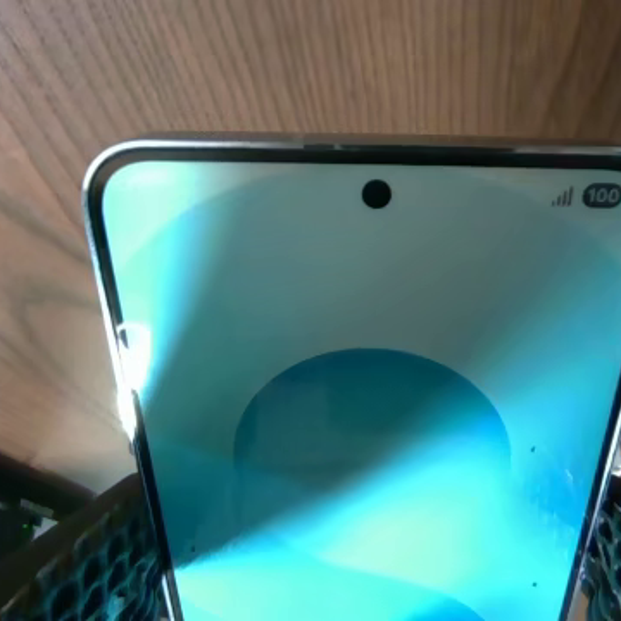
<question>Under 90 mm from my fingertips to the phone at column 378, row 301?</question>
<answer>Yes</answer>
